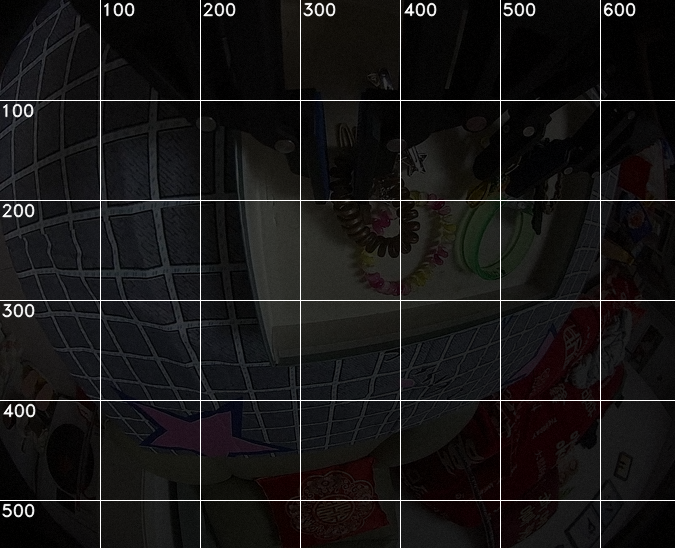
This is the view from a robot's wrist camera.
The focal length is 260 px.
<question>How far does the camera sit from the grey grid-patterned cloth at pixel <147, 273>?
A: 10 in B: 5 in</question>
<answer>B: 5 in</answer>
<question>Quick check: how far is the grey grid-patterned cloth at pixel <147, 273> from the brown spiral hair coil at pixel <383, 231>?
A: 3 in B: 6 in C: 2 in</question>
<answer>B: 6 in</answer>
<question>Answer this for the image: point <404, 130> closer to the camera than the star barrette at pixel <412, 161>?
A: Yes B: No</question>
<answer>A: Yes</answer>
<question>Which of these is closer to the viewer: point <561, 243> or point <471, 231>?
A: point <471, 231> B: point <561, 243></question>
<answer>A: point <471, 231></answer>
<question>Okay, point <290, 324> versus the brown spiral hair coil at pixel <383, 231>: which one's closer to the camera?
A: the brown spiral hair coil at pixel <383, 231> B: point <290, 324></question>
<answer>A: the brown spiral hair coil at pixel <383, 231></answer>
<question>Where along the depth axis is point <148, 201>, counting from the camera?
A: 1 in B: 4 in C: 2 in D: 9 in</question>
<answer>B: 4 in</answer>
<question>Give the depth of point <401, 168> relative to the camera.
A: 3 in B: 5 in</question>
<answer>B: 5 in</answer>
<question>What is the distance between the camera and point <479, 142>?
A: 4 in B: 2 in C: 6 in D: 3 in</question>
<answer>C: 6 in</answer>
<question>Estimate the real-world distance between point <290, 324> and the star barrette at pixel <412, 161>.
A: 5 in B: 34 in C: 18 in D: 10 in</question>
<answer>A: 5 in</answer>
